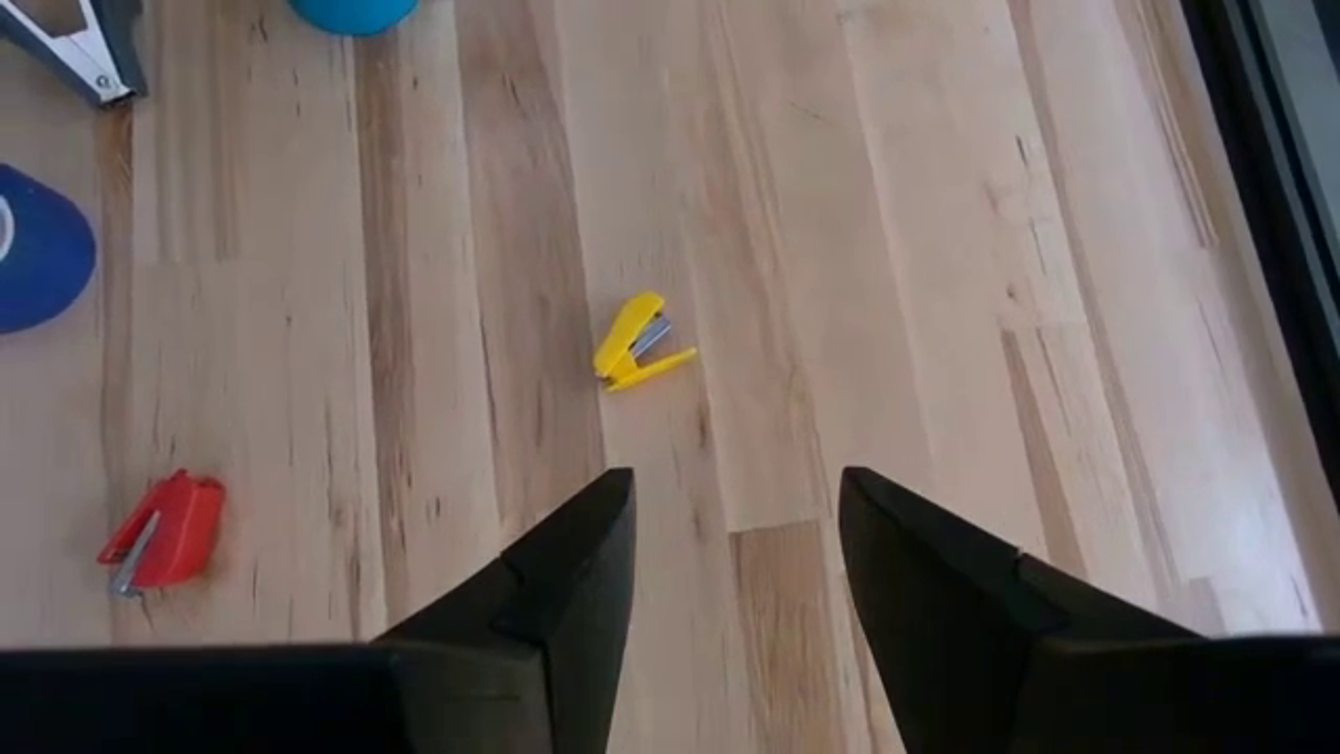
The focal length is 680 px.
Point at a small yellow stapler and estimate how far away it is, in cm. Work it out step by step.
Pixel: (639, 327)
Edges: (594, 371), (668, 323)
Apparent span = √((668 - 594)² + (371 - 323)²) = 88 px
True span ≈ 3.7 cm
Distance from the camera = focal length · true span / apparent span = 680 · 3.7 / 88 = 28.6 cm
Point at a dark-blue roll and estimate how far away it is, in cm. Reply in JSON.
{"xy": [49, 248], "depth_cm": 24.7}
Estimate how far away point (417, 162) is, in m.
0.287
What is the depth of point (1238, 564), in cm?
29.0
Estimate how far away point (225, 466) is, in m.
0.256
